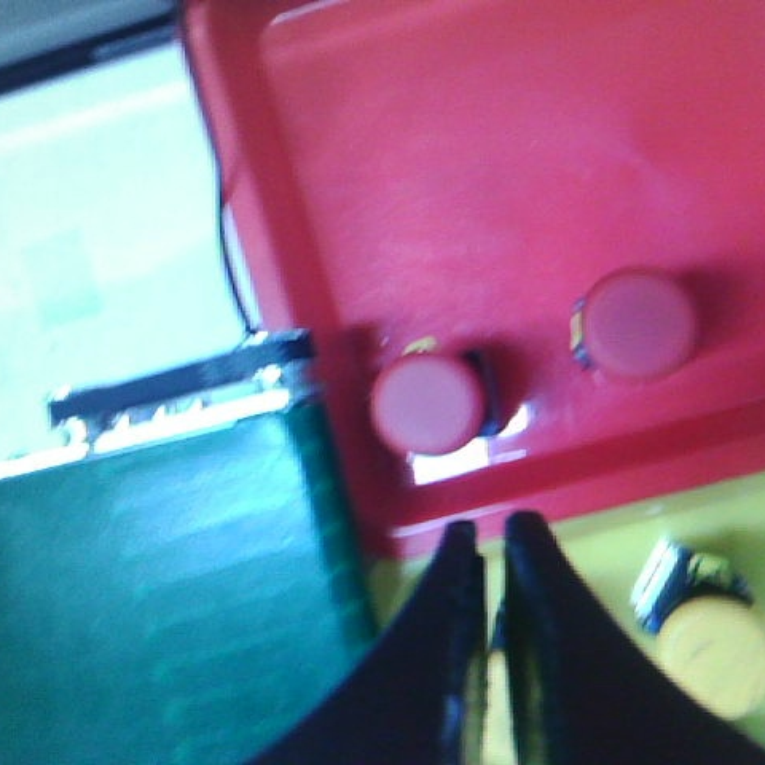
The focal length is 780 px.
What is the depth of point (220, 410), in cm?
27.5
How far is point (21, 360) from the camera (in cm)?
35.8
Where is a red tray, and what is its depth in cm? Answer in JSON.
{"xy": [445, 163], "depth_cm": 33.4}
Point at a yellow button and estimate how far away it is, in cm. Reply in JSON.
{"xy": [717, 652], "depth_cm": 25.0}
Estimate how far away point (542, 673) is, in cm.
7.5
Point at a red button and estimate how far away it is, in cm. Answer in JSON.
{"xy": [426, 397], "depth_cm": 25.6}
